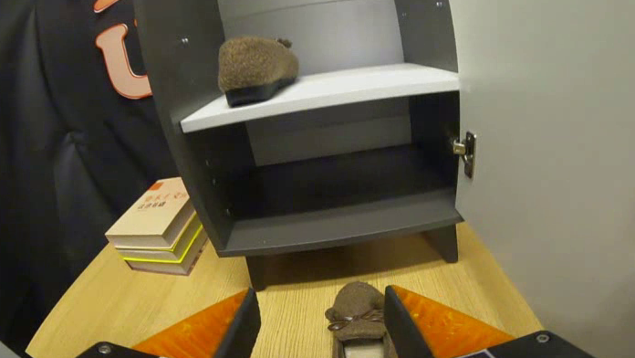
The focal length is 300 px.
The spot at (317, 325) — depth, in cm? About 36 cm
The spot at (535, 103) and the spot at (414, 126): which is further from the camera? The spot at (414, 126)
For this photo, is the spot at (357, 19) or the spot at (471, 280) closer to the camera? The spot at (471, 280)
How far apart are the spot at (414, 126) and the spot at (471, 280) in real space, point to point, in cm? About 34 cm
Check whether the distance from the camera to the spot at (123, 32) exceeds 130 cm. (yes/no) No
